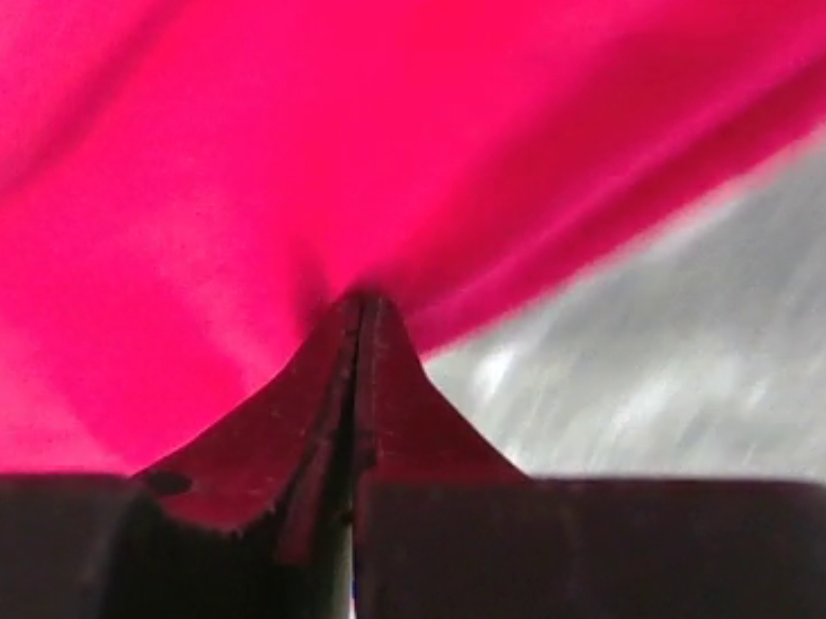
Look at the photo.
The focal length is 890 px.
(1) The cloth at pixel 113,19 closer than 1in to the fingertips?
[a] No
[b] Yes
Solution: [a]
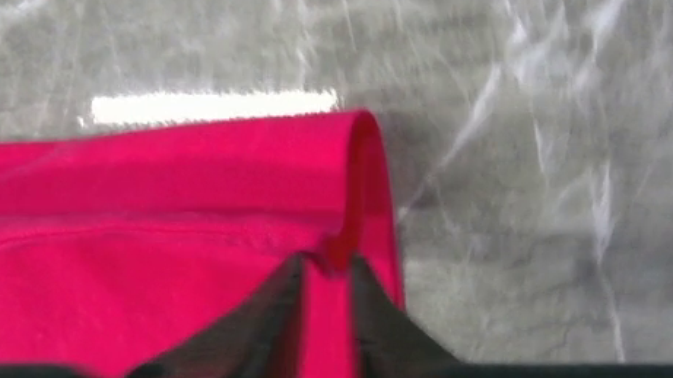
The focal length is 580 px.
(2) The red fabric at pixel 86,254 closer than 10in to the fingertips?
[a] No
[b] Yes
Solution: [b]
